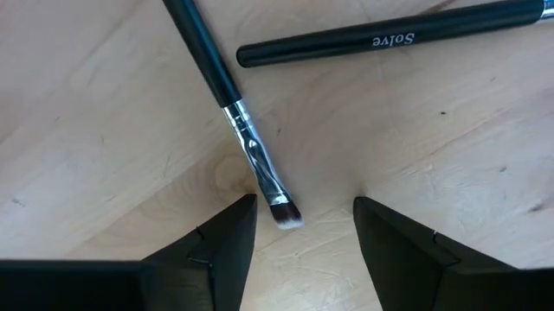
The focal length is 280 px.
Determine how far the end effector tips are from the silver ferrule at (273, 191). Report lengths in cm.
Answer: 2.3
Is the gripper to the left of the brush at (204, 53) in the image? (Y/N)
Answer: N
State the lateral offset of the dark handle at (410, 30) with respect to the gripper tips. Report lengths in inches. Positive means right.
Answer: +0.9
